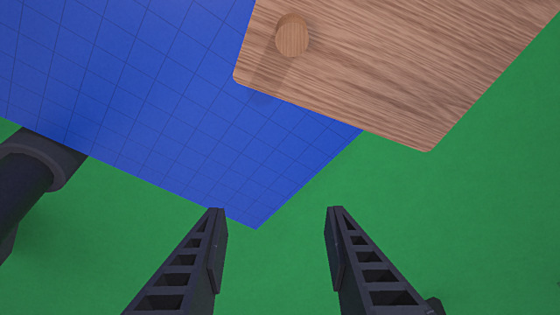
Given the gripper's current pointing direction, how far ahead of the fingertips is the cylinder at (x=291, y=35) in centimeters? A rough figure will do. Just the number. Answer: 21
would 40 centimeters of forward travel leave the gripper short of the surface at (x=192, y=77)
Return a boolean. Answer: false
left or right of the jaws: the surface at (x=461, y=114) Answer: right
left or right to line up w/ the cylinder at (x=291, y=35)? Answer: right
